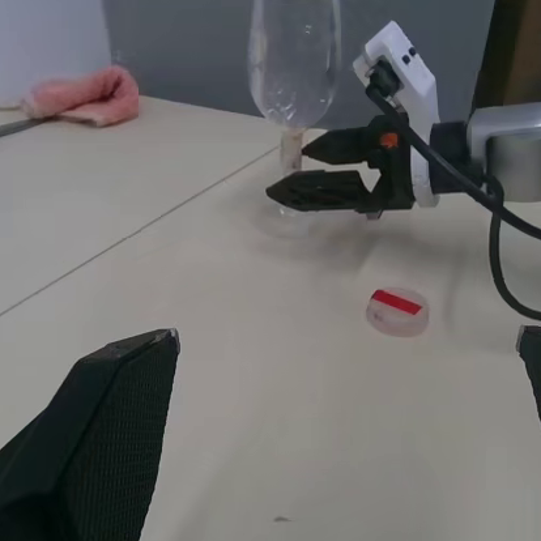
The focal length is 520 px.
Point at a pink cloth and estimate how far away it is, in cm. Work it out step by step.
Pixel: (103, 98)
Edges: (28, 114), (137, 89)
Size in pixels = sqrt((137 - 28)**2 + (114 - 89)**2) = 112 px
Physical size ~ 13.3 cm
Depth = focal length * physical size / size in pixels = 520 * 13.3 / 112 = 61.8 cm
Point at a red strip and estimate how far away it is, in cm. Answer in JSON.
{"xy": [400, 303], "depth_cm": 34.3}
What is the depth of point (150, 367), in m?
0.087
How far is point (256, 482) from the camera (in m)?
0.231
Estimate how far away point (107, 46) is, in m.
0.753
